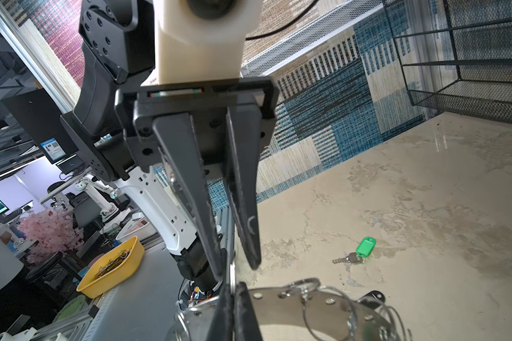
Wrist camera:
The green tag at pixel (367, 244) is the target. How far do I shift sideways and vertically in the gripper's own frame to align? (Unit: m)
0.27 m to the right / 0.22 m down.

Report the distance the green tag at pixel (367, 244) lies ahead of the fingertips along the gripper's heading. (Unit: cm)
23 cm.

